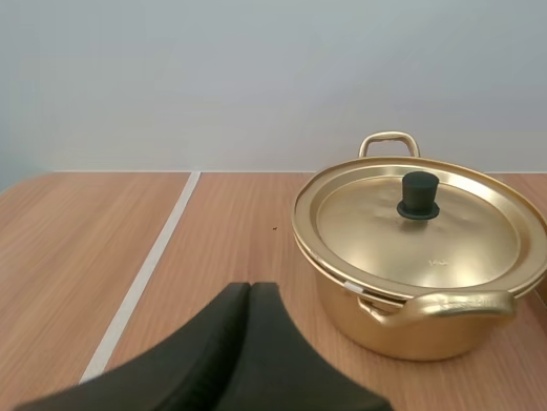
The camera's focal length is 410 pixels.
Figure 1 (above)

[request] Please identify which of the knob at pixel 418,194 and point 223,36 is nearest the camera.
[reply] the knob at pixel 418,194
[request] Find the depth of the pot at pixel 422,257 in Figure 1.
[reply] roughly 9.4 inches
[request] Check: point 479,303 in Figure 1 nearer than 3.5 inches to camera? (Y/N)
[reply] N
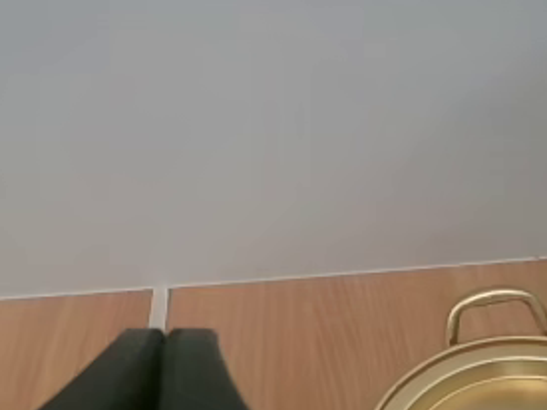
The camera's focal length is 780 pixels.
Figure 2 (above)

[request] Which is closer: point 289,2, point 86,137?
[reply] point 289,2
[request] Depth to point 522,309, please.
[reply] roughly 20.0 inches
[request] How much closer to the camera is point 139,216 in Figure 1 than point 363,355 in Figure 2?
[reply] 2.7 inches
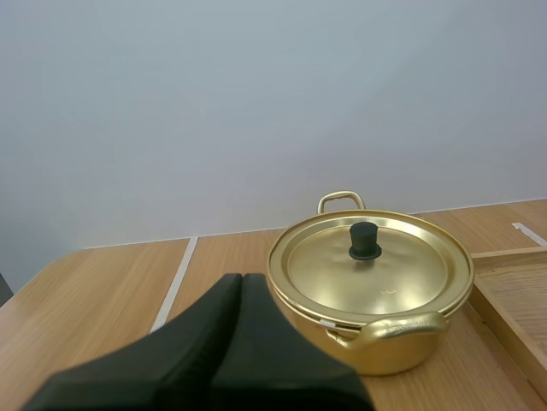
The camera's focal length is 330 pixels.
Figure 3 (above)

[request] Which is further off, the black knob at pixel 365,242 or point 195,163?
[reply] point 195,163
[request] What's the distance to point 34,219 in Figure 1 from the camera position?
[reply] roughly 17.0 inches
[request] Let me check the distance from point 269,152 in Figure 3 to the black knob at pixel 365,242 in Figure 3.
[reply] roughly 9.0 inches
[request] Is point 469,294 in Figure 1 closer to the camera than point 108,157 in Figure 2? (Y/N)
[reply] Y
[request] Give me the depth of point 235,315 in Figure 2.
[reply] roughly 21.0 inches
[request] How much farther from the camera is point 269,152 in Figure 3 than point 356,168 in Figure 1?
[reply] 5.1 inches
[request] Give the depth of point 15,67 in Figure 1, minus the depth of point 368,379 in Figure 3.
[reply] 7.8 inches
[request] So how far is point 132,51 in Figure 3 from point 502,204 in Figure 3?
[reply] roughly 21.8 inches
